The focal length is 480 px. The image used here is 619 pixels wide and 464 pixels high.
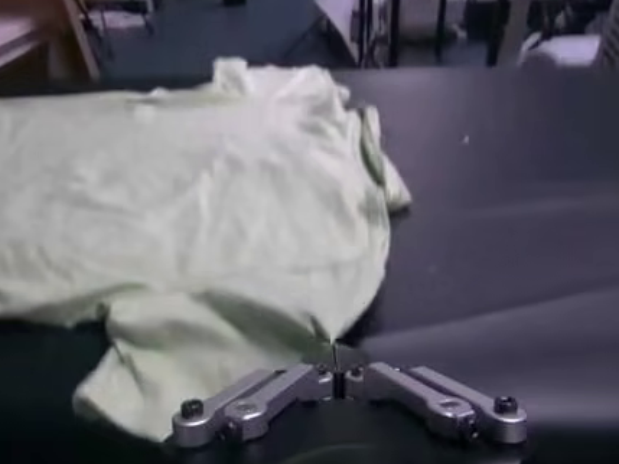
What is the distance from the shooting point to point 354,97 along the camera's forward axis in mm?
632

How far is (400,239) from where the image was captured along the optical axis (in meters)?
0.394

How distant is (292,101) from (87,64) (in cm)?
82.6

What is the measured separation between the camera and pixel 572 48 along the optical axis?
2.511m

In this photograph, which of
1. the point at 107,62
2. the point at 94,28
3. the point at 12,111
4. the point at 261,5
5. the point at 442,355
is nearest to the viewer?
the point at 442,355

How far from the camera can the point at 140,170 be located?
0.487 meters

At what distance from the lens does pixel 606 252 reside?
0.369 m

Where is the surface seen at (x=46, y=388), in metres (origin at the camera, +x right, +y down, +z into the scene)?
(-0.162, 0.097, 0.289)

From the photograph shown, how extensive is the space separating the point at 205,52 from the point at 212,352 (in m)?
3.689

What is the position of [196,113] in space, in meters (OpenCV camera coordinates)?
(-0.142, -0.149, 0.600)

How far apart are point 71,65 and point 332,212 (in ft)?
4.051

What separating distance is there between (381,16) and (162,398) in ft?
11.287

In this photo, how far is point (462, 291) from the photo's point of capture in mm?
343

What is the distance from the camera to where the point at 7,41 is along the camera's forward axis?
1063 millimetres

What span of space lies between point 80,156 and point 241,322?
33.2 centimetres

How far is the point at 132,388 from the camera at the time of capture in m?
0.278

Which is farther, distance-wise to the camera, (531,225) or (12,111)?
(12,111)

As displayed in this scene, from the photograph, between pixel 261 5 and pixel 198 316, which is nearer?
pixel 198 316

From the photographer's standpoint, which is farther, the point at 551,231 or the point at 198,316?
the point at 551,231

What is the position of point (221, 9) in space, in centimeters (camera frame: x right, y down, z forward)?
(-88.4, -223.6, 480.1)

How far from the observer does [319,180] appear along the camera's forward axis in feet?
1.445

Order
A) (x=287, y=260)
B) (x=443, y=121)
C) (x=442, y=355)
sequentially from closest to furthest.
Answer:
(x=442, y=355), (x=287, y=260), (x=443, y=121)

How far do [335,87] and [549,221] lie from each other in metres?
0.333
